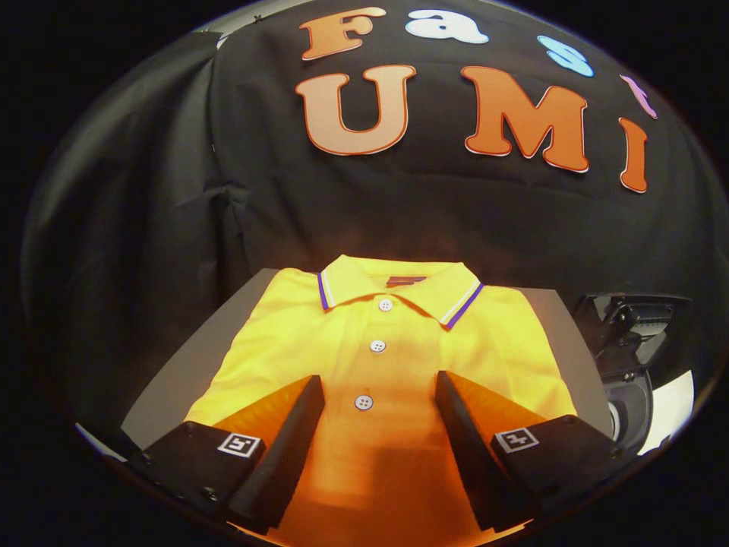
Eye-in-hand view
nearer to lens (the spot at pixel [255, 194] / the spot at pixel [193, 173])	spot at pixel [193, 173]
the spot at pixel [349, 203] z distance from camera (cm)	65.4
the spot at pixel [182, 270] z distance from camera (cm)	52.9
foreground pick, the spot at pixel [451, 211] vs the spot at pixel [399, 120]	spot at pixel [399, 120]
true distance the spot at pixel [349, 203] to the spot at pixel [255, 194] (cm)	30.0
